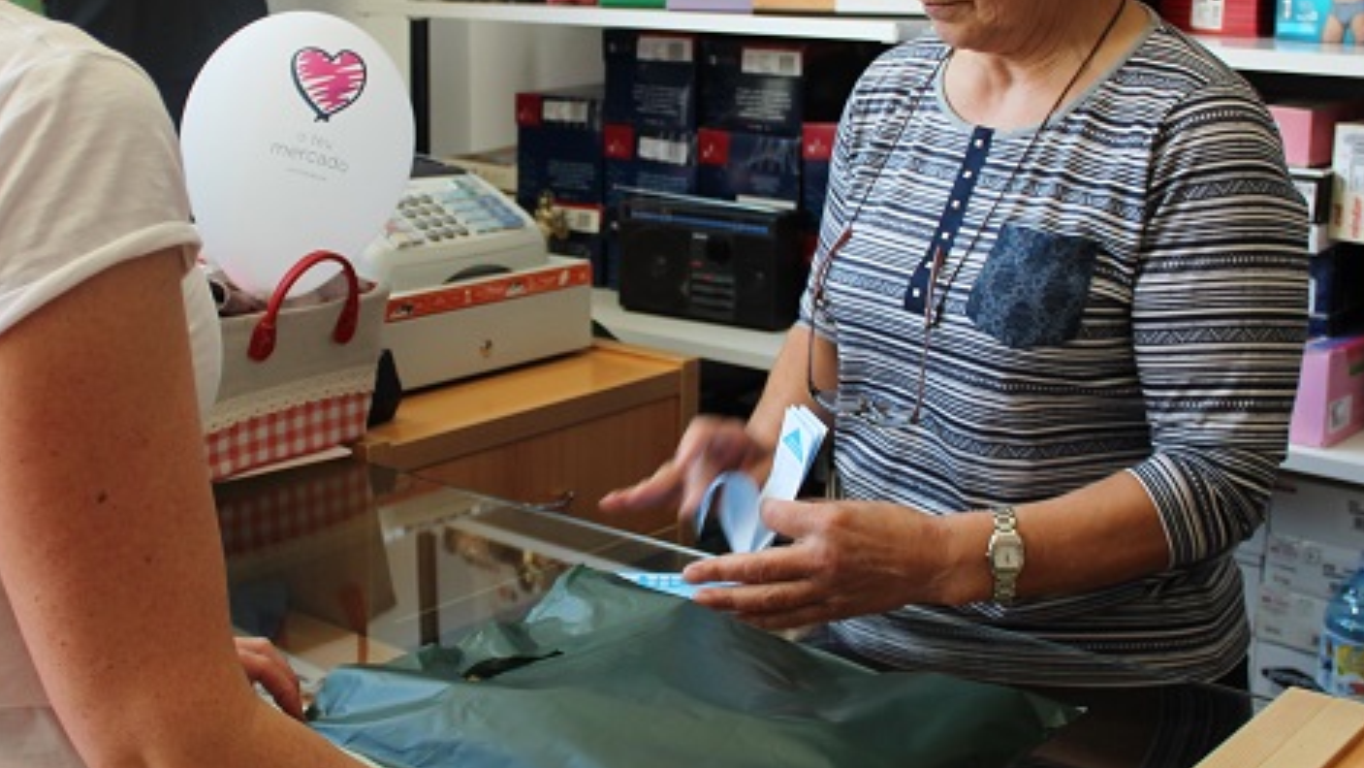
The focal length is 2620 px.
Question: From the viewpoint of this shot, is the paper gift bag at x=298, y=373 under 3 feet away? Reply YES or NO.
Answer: NO

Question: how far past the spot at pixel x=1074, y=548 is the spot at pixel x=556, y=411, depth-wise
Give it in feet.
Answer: Estimated 2.0 feet.

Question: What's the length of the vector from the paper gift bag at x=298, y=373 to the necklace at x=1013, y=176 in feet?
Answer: Straight line: 1.9 feet.

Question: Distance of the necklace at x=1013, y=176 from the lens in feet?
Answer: It's about 5.6 feet away.

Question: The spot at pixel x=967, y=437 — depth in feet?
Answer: Approximately 5.5 feet.

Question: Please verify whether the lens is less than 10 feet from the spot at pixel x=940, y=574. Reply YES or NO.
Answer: YES

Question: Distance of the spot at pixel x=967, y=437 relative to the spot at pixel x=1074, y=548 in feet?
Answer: Around 0.4 feet, point to point.

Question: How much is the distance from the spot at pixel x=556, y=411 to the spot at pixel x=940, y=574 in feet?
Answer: About 2.2 feet apart.

